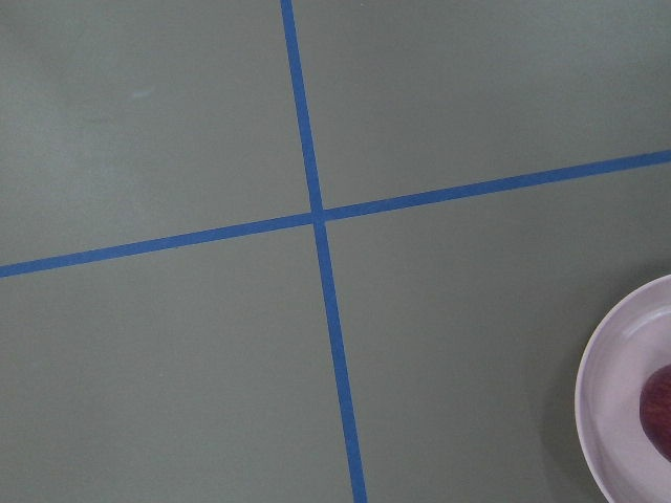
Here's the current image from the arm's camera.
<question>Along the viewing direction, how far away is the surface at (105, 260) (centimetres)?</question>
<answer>Roughly 41.6 cm.</answer>
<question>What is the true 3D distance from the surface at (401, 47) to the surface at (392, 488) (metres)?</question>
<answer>Roughly 0.361 m.</answer>
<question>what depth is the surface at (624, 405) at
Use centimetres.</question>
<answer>Roughly 35.3 cm.</answer>
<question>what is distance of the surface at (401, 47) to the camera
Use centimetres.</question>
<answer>Roughly 42.3 cm.</answer>
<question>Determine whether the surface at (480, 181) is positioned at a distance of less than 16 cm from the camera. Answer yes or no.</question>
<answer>No.</answer>
